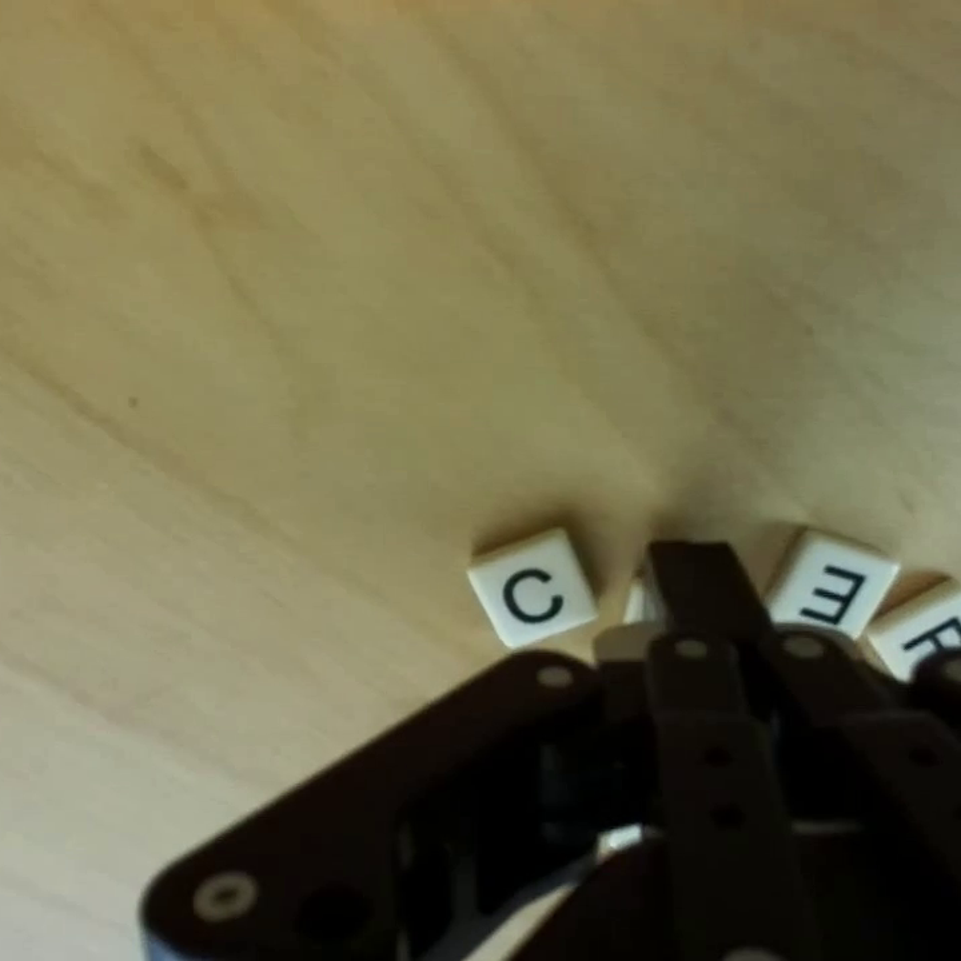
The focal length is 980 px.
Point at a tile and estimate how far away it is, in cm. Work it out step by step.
Pixel: (534, 589)
Opposite edges: (484, 608), (582, 571)
Span in the image = sqrt((582 - 484)^2 + (608 - 571)^2) = 105 px
True span ≈ 1.9 cm
Distance from the camera = focal length * true span / span in the image = 980 * 1.9 / 105 = 17.7 cm
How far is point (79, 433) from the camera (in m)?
0.160
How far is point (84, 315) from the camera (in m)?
0.151
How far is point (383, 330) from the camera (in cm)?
15.3
